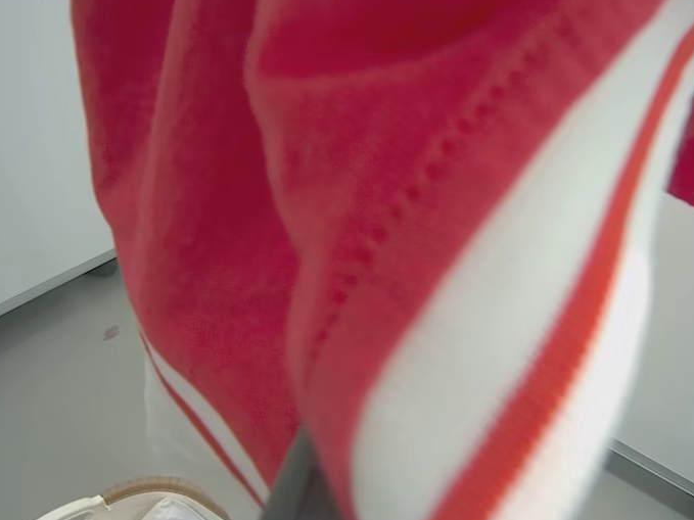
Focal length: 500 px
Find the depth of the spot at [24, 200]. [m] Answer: 0.630 m
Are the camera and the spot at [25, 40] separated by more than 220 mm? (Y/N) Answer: Y
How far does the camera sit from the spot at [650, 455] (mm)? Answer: 634 mm
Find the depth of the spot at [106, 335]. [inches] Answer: 30.7 in
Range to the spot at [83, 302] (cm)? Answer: 82.6 cm
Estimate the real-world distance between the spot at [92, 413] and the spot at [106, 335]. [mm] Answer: 142 mm
